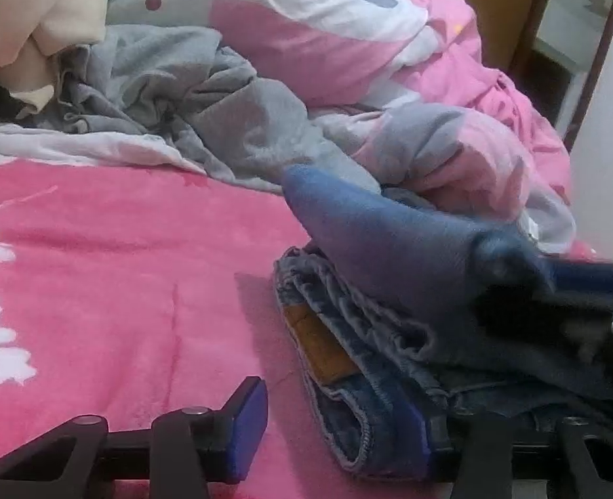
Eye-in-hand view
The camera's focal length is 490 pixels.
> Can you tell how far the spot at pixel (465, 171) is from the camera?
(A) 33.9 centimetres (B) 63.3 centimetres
B
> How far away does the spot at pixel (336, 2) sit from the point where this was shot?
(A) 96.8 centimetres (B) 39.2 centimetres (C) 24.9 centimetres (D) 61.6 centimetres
D
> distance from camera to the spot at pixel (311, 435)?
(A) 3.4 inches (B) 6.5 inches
B
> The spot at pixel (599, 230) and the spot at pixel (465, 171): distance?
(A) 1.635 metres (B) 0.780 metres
A
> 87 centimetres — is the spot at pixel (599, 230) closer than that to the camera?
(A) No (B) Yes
A
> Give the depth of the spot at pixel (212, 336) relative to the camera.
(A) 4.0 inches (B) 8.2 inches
B
